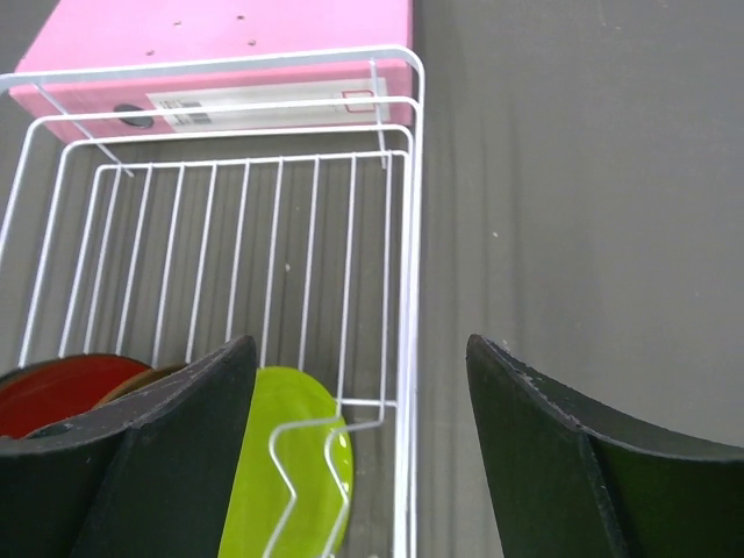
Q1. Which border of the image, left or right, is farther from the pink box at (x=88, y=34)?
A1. right

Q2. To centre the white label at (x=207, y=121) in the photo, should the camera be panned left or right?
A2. left

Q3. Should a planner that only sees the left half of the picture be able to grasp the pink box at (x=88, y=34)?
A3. yes

